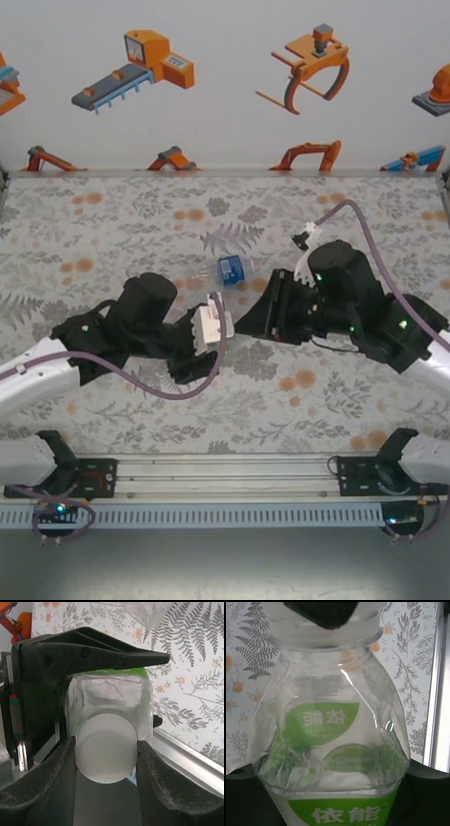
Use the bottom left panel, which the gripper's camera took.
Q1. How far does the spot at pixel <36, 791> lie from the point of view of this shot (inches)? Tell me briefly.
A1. The distance between the lens and the spot at pixel <36, 791> is 3.1in.

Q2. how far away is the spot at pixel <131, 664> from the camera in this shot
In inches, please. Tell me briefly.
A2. From where the picture was taken, the spot at pixel <131, 664> is about 8.0in away.

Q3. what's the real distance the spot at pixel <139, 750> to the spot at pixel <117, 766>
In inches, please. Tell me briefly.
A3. The distance separating the spot at pixel <139, 750> and the spot at pixel <117, 766> is roughly 0.6in.

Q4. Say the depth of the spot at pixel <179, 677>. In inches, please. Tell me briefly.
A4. Along the camera's viewing axis, the spot at pixel <179, 677> is 16.2in out.

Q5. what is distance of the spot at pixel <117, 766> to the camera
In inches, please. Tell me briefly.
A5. Along the camera's viewing axis, the spot at pixel <117, 766> is 5.5in out.

